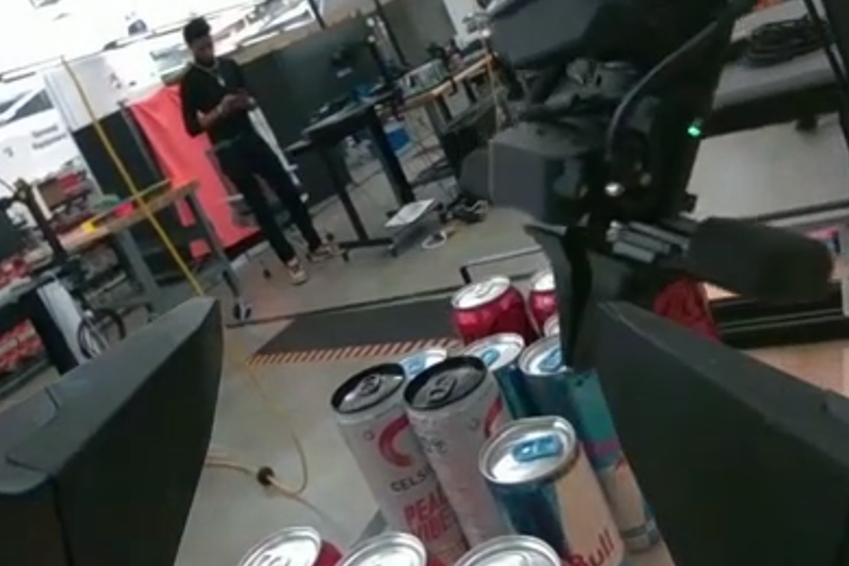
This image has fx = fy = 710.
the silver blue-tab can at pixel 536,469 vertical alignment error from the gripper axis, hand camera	Down: 0.183 m
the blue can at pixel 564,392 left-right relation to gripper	Right
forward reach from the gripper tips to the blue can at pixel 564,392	0.262 m
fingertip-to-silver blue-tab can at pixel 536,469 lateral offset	Right: 0.083 m
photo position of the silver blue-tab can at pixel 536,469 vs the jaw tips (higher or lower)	Lower
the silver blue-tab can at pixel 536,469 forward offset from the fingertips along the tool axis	0.184 m
